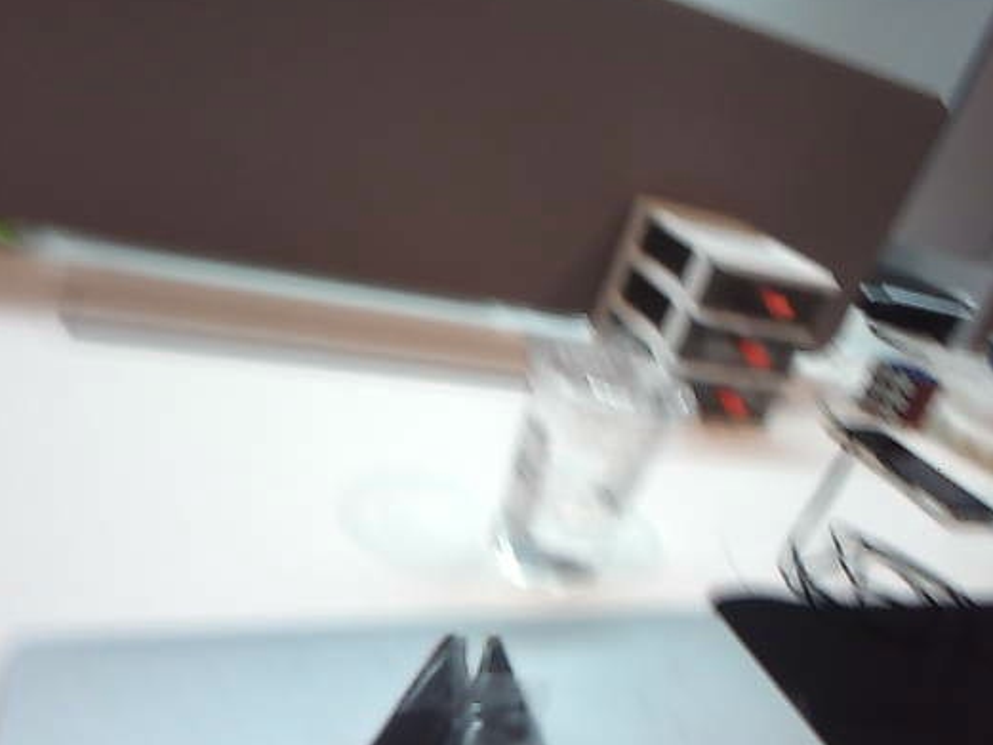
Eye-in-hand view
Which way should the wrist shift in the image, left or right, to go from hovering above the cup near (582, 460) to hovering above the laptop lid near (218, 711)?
left
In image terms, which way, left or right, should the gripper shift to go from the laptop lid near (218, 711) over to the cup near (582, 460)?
right
